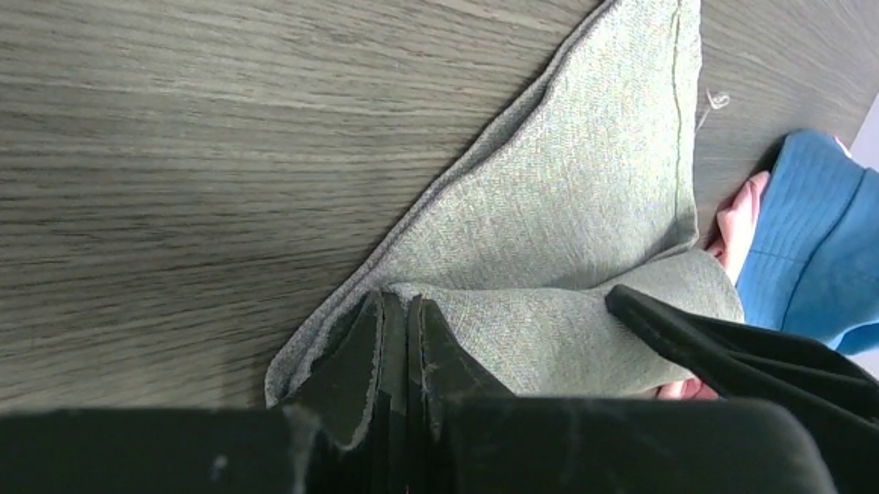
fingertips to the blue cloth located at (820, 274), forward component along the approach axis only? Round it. 14cm
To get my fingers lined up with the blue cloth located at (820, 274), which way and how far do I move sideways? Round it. right by 27cm
